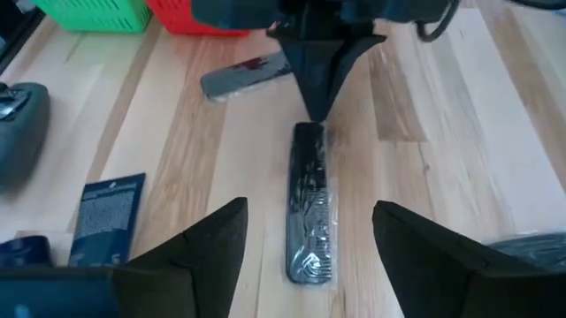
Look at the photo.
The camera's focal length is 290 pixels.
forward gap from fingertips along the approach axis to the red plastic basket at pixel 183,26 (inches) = 9.0
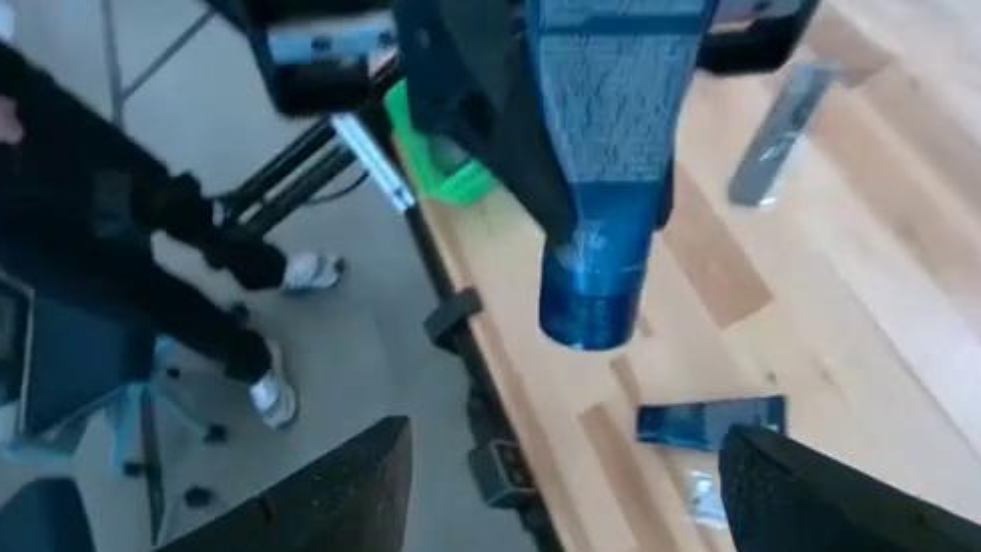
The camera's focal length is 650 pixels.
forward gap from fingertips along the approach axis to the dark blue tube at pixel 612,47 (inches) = 2.6
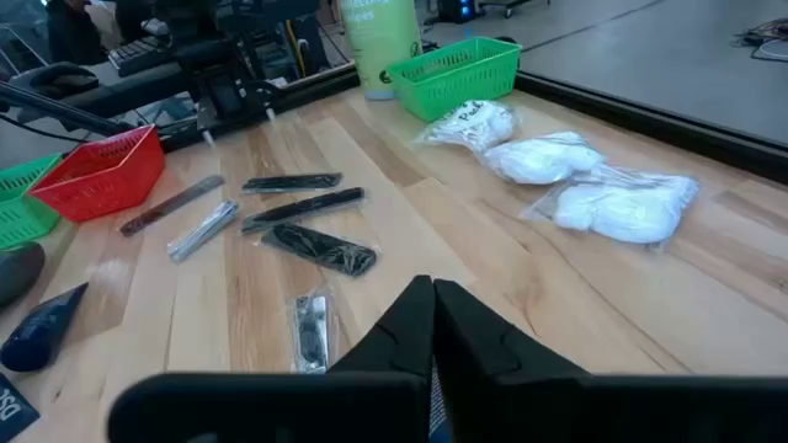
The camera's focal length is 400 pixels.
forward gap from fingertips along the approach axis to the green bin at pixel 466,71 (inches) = 16.6
